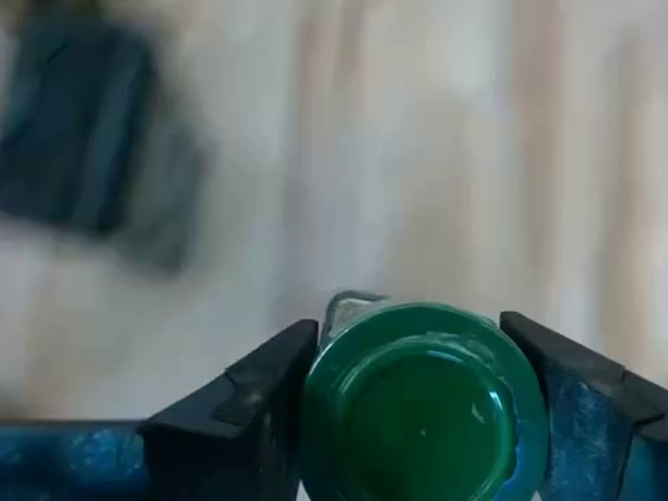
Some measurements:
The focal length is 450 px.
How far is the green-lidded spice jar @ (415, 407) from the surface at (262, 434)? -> 2.6 cm or so.
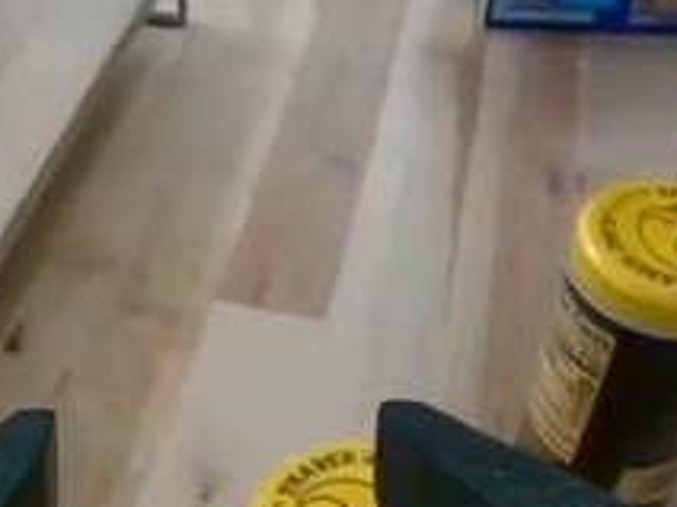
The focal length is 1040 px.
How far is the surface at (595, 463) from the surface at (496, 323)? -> 10.1 cm or so.
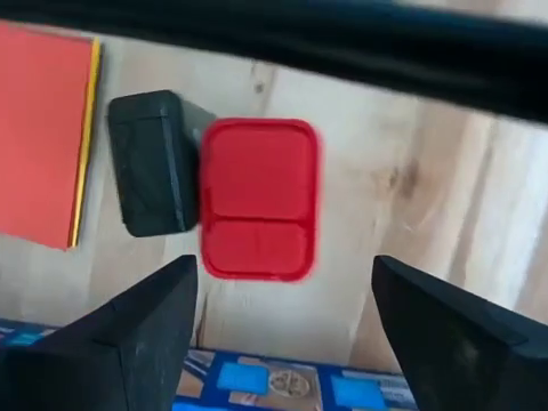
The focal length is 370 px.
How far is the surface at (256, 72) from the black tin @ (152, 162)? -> 10.4 cm or so.
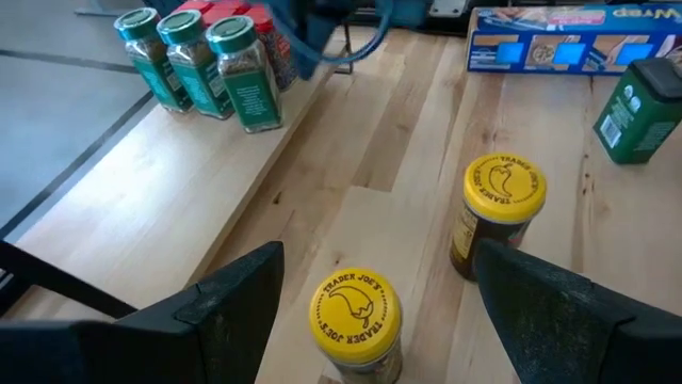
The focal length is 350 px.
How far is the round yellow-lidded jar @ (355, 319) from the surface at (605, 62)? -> 45.6 cm or so.
